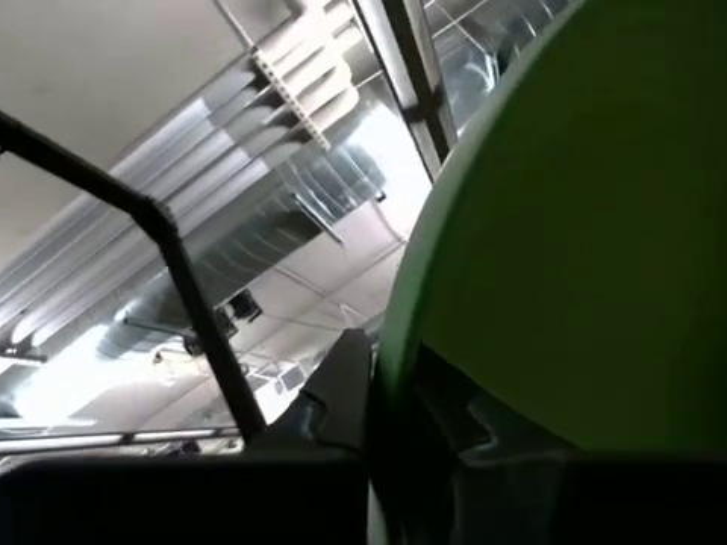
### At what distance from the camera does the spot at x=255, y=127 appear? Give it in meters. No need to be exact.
2.01 meters

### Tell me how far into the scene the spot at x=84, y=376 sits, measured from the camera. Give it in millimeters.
2627 millimeters

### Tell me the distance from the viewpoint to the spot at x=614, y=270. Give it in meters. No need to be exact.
0.14 meters

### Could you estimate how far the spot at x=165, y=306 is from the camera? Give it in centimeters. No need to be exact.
256 centimeters

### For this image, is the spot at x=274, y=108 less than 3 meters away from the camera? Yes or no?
Yes

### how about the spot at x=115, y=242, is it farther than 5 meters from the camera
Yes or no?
No

